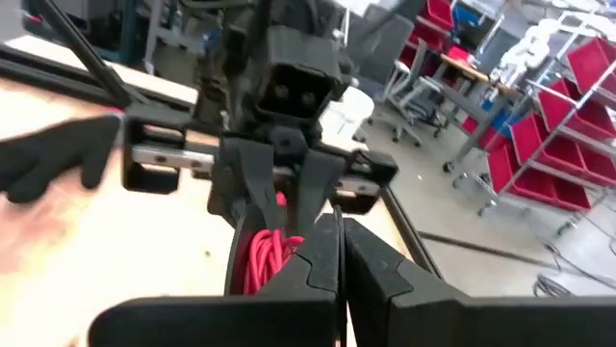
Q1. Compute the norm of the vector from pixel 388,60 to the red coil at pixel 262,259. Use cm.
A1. 291.7 cm

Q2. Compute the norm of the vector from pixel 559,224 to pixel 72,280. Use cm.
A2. 424.7 cm

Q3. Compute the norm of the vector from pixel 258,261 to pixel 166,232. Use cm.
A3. 28.2 cm

